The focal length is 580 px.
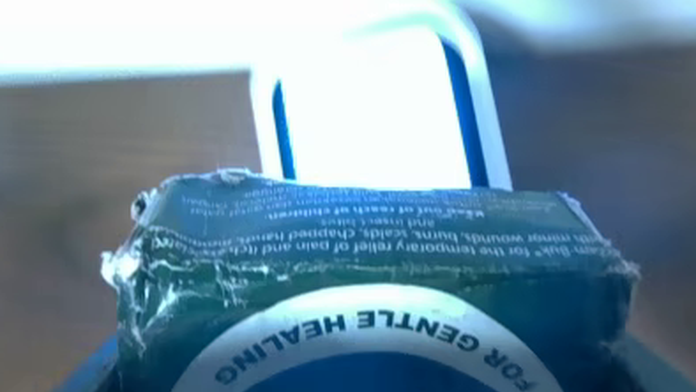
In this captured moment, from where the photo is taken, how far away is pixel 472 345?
0.068 metres

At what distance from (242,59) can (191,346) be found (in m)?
0.278

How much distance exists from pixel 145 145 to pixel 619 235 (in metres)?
0.248

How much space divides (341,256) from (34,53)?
13.44 inches

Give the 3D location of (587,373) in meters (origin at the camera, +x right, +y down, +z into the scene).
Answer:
(0.028, 0.021, 0.070)

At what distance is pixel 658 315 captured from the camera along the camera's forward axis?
238 mm

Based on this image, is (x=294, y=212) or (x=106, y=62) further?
(x=106, y=62)

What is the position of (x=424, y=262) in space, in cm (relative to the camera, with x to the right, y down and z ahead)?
(0.9, 0.8, 6.8)

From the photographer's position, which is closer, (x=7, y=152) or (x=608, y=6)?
(x=608, y=6)

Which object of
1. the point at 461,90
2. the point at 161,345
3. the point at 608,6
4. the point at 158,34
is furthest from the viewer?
the point at 158,34

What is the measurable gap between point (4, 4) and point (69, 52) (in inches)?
1.94

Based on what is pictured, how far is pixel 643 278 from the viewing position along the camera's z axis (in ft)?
0.799

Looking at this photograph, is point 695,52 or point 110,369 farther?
point 695,52

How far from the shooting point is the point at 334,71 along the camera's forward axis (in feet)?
0.688

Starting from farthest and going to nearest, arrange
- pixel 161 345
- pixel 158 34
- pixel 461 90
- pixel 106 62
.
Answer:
pixel 106 62 → pixel 158 34 → pixel 461 90 → pixel 161 345

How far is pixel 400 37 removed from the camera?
20.6 centimetres

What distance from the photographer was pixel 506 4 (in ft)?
0.867

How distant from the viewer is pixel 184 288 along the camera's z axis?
6.5 cm

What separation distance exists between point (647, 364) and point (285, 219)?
0.047m

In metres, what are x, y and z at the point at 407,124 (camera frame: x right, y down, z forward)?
(0.021, -0.025, 0.201)

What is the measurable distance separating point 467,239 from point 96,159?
11.92 inches

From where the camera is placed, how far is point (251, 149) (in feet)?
1.002

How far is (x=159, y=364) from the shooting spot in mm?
67
